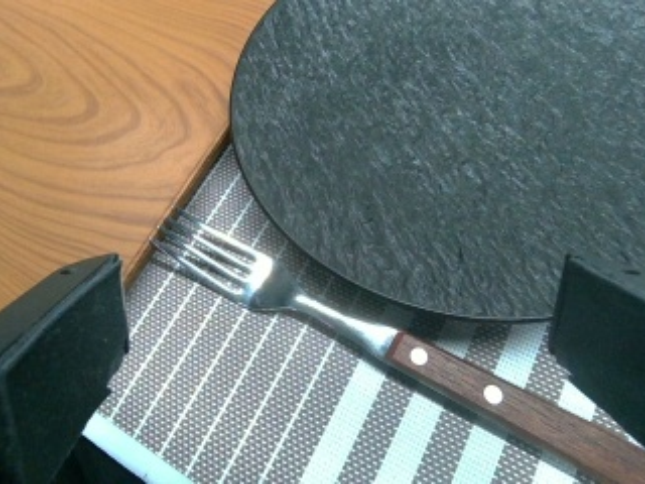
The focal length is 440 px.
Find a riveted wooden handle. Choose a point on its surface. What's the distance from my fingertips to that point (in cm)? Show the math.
Where the fingertips would meet: at (330, 267), depth ~ 11.2 cm
Riveted wooden handle: at (603, 454), depth ~ 14.1 cm
Forward = object depth - fingertip depth = 14.1 - 11.2 = 2.9 cm
Right of the fingertips ~ 9.1 cm
Down from the fingertips ~ 6.3 cm
Straight-line distance = sqrt(forward**2 + right**2 + down**2) = sqrt(2.9**2 + 9.1**2 + 6.3**2) = 11.4 cm
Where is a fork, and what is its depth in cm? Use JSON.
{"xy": [238, 271], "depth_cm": 19.0}
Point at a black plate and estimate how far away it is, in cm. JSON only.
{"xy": [478, 138], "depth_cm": 19.0}
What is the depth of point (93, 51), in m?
0.252
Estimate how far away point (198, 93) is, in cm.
22.9
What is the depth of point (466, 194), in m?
0.178
